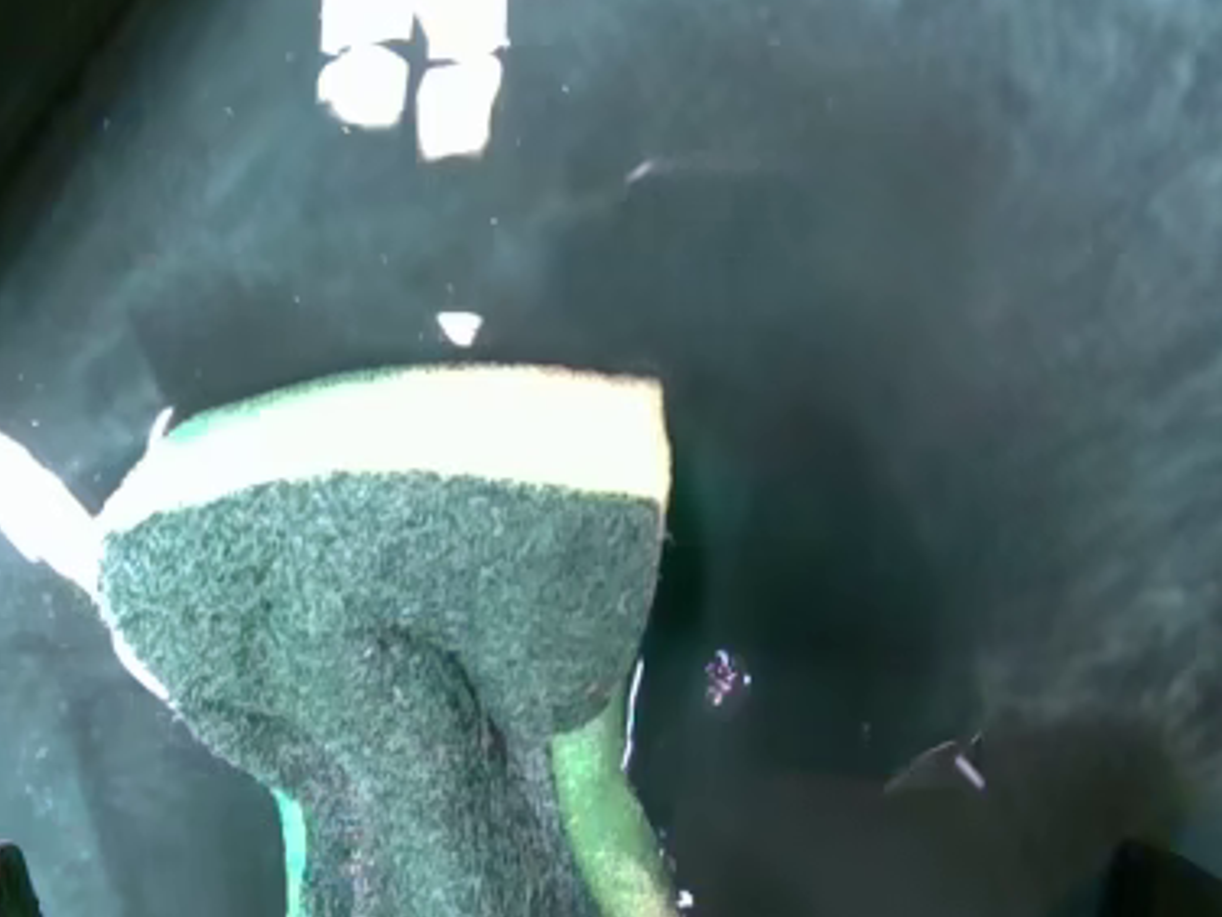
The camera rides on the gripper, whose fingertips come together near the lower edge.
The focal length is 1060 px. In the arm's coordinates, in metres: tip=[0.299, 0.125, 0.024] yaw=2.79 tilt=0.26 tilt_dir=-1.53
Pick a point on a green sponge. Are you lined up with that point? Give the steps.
Green sponge: at (411, 691)
Spot straight below the gripper: (574, 849)
Offset right in the picture ≈ -0.016 m
Offset up in the picture ≈ 0.018 m
Picture right, in the arm's axes = (cos(yaw), sin(yaw)) = (cos(2.79), sin(2.79)) = (-0.939, 0.344)
Picture up, in the arm's axes = (-sin(yaw), cos(yaw)) = (-0.344, -0.939)
Move = offset right × picture right + offset up × picture up = -0.016 × (-0.939, 0.344) + 0.018 × (-0.344, -0.939) = (0.009, -0.022) m
New position = tip + move = (0.299, 0.125) + (0.009, -0.022) = (0.308, 0.103) m
Length of the move = √(0.009² + (-0.022)²) = 0.024 m
Lined up (within 0.02 m)? 0.024 ≥ 0.02, so no
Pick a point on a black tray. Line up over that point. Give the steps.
Black tray: at (1158, 330)
Spot straight below the gripper: (574, 849)
Offset right in the picture ≈ 0.059 m
Offset up in the picture ≈ 0.050 m
Picture right, in the arm's axes = (cos(yaw), sin(yaw)) = (cos(2.79), sin(2.79)) = (-0.939, 0.344)
Picture up, in the arm's axes = (-sin(yaw), cos(yaw)) = (-0.344, -0.939)
Move = offset right × picture right + offset up × picture up = 0.059 × (-0.939, 0.344) + 0.050 × (-0.344, -0.939) = (-0.073, -0.027) m
New position = tip + move = (0.299, 0.125) + (-0.073, -0.027) = (0.226, 0.098) m
Length of the move = √((-0.073)² + (-0.027)²) = 0.078 m
Lined up to begin with (within 0.02 m)? 0.078 ≥ 0.02, so no
